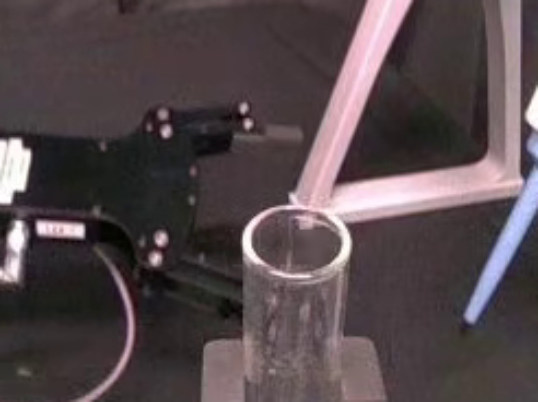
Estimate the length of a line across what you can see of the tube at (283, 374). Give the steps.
Physical size ~ 1.5 cm
Endpoints: (246, 374), (340, 374)
Apparent size = 340 - 246 = 94 px
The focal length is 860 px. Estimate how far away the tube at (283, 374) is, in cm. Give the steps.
Distance = focal length * physical size / apparent size = 860 * 1.5 / 94 = 13.7 cm
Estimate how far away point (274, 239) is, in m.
0.140
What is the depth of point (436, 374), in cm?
45.1
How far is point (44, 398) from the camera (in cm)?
41.7
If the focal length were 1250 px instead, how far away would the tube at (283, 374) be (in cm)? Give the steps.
Distance = focal length * physical size / apparent size = 1250 * 1.5 / 94 = 19.9 cm
